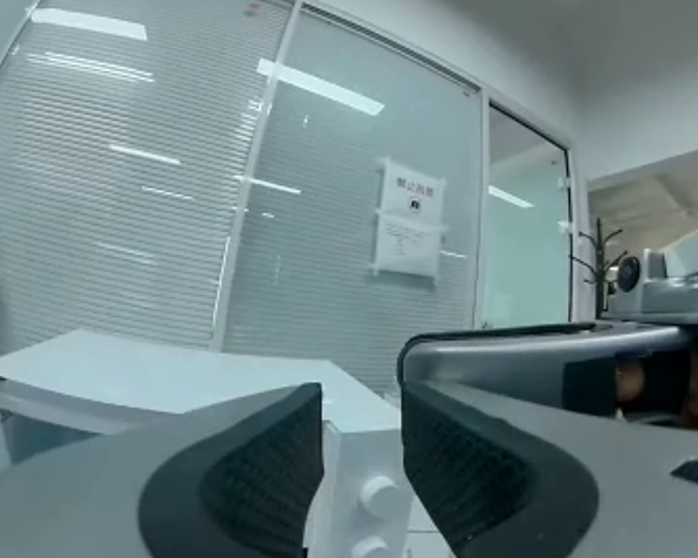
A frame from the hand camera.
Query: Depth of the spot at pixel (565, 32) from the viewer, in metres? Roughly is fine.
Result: 1.7 m
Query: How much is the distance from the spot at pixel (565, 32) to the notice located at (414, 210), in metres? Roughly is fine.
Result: 2.3 m
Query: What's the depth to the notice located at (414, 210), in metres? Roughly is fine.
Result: 1.2 m
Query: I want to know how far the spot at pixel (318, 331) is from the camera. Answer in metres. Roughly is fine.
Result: 1.1 m
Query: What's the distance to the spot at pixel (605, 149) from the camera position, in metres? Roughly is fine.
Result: 1.6 m
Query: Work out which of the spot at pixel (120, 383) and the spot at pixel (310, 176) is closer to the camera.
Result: The spot at pixel (120, 383)
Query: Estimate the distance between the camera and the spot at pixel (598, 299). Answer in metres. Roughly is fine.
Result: 1.5 m
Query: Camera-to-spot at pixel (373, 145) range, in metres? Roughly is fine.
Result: 1.2 m
